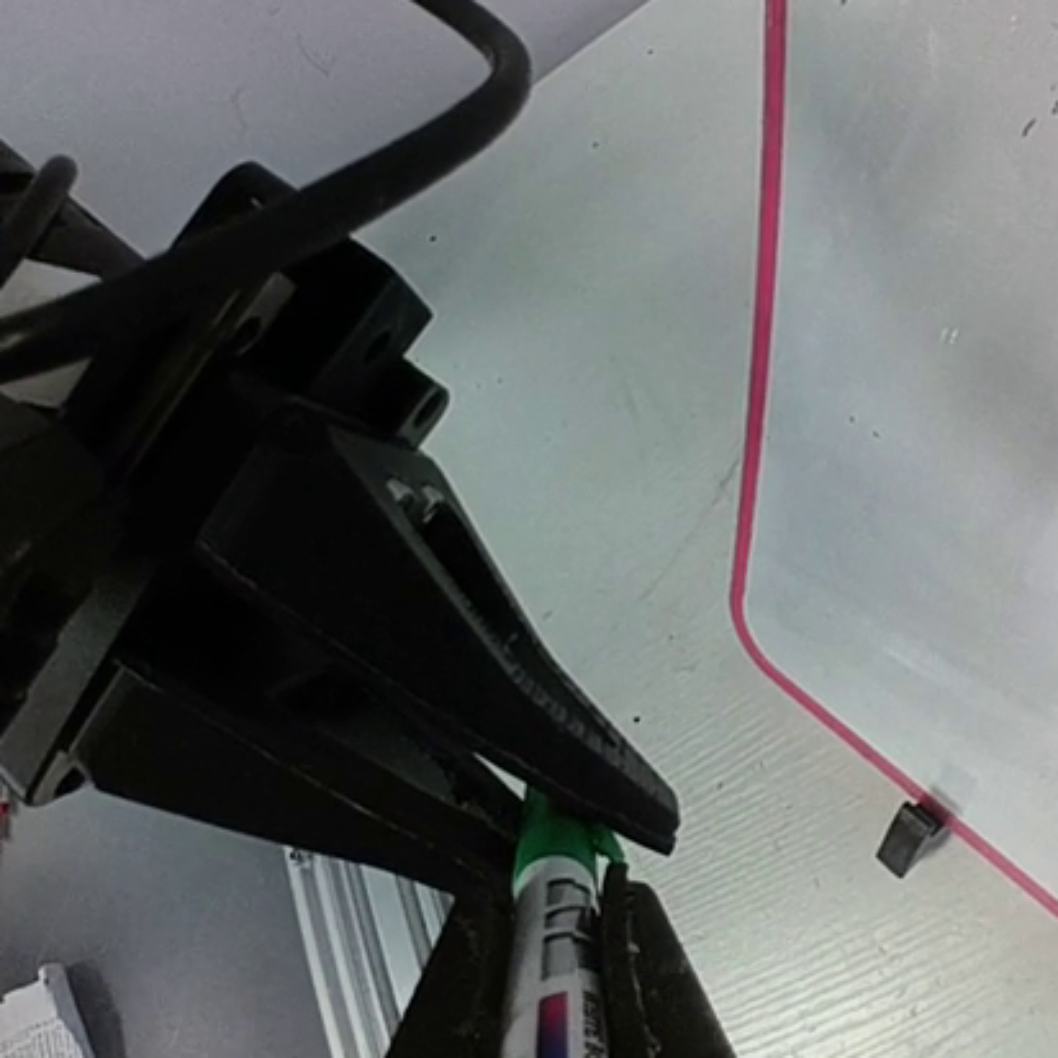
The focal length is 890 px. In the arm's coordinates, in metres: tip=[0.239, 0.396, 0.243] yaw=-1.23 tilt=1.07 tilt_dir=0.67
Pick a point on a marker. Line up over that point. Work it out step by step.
Marker: pixel (553, 1054)
Going straight down, the gripper lands at: (569, 922)
Gap right in the picture ≈ 0.014 m
Gap up in the picture ≈ -0.012 m
Picture right, in the arm's axes = (cos(yaw), sin(yaw)) = (cos(-1.23), sin(-1.23)) = (0.334, -0.942)
Picture up, in the arm's axes = (-sin(yaw), cos(yaw)) = (0.942, 0.334)
Move = gap right × picture right + gap up × picture up = 0.014 × (0.334, -0.942) + (-0.012) × (0.942, 0.334) = (-0.007, -0.017) m
Goal = tip + move = (0.239, 0.396) + (-0.007, -0.017) = (0.232, 0.379) m
Length of the move = √((-0.007)² + (-0.017)²) = 0.018 m
Lined up before moving (within 0.02 m)? 0.018 < 0.02, so yes
